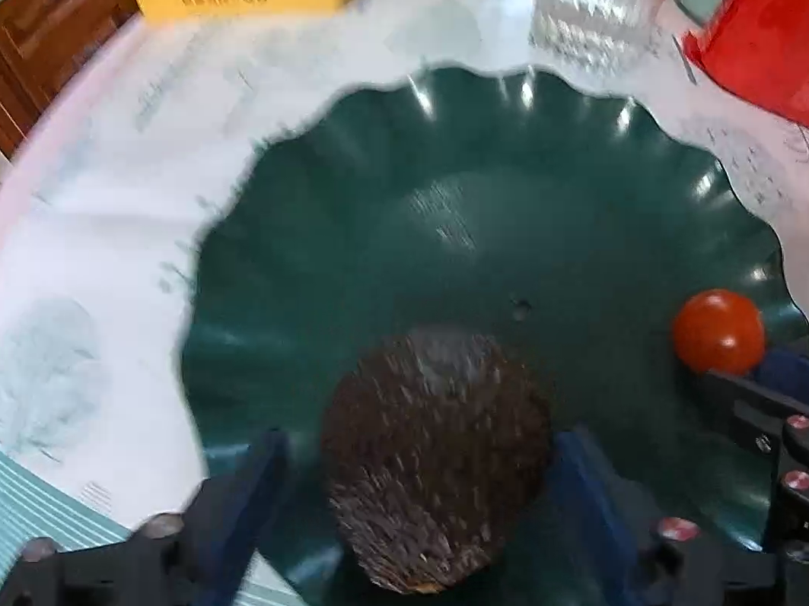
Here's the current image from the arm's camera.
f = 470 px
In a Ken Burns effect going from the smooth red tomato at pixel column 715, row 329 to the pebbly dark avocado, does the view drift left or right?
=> Left.
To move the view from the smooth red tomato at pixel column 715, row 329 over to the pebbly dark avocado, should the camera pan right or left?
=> Left.
